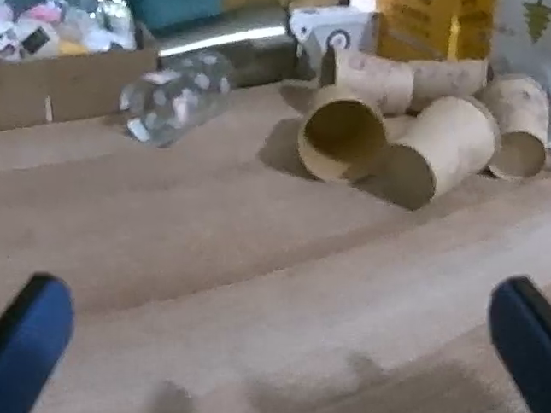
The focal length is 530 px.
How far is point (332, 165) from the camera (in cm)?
42.1
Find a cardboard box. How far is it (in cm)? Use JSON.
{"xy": [64, 89], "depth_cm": 46.9}
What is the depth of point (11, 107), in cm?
45.0
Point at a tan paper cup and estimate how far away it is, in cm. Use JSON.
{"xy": [515, 100], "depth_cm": 42.8}
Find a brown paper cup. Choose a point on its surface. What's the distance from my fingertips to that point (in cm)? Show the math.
Where the fingertips would meet: at (274, 277), depth ≈ 13.1 cm
Brown paper cup: at (344, 138), depth ≈ 42.3 cm
Forward = object depth - fingertip depth = 42.3 - 13.1 = 29.2 cm
Right of the fingertips ≈ 5.7 cm
Down from the fingertips ≈ -3.7 cm
Distance = sqrt(forward^2 + right^2 + down^2) = sqrt(29.2^2 + 5.7^2 + (-3.7)^2) = 30.0 cm
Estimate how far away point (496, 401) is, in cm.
22.5
